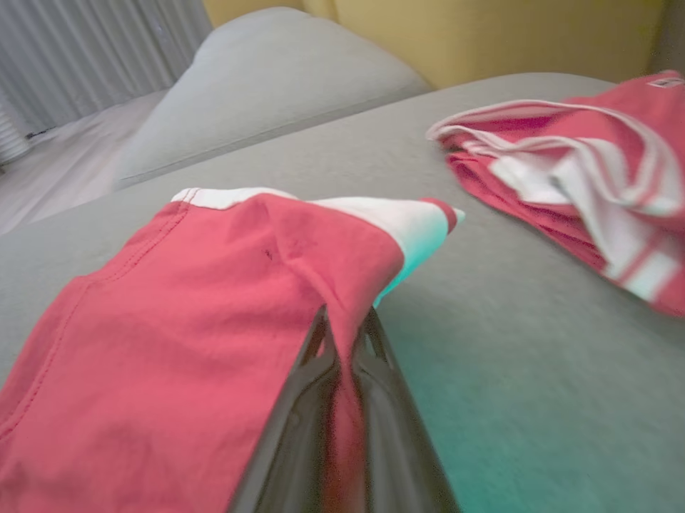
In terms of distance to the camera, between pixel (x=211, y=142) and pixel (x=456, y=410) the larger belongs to pixel (x=211, y=142).
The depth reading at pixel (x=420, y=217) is 103 millimetres.
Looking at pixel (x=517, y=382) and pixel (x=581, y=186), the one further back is pixel (x=581, y=186).
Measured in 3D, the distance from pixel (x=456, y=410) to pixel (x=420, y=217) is 73 millimetres.
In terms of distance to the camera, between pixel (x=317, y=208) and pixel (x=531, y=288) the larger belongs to pixel (x=531, y=288).
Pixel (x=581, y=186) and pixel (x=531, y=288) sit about 47 millimetres from each other.
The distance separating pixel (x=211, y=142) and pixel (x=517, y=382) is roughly 545 millimetres.
